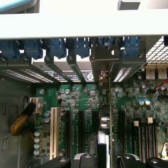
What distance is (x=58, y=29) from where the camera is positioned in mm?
92

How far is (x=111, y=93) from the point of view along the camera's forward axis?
0.23 metres

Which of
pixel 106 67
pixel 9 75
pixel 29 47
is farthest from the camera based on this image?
pixel 9 75

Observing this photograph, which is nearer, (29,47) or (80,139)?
(29,47)

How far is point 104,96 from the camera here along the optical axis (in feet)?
0.77

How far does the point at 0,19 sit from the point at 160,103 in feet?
0.73

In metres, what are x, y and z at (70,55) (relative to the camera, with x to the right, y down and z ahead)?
(-0.012, -0.025, 0.132)

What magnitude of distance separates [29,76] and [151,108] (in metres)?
0.18

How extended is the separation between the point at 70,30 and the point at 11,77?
0.12 meters

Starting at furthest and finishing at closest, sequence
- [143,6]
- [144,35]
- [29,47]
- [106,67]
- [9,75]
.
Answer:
[143,6]
[9,75]
[106,67]
[29,47]
[144,35]

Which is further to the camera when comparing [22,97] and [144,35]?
[22,97]

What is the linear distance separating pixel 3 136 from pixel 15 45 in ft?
0.36

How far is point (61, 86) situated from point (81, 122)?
66 mm

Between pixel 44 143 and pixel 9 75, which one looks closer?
pixel 9 75

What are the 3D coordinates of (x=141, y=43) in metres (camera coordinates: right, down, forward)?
(0.051, -0.036, 0.129)

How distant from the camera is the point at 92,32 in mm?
90

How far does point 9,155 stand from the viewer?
183 millimetres

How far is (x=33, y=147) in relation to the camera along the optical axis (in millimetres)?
233

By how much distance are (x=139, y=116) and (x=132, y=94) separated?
35mm

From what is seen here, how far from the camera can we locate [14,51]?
5.00 inches

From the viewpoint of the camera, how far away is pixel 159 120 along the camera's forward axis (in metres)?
0.20

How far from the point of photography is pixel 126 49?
11.8cm

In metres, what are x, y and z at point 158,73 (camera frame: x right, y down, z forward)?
(0.110, -0.016, 0.214)
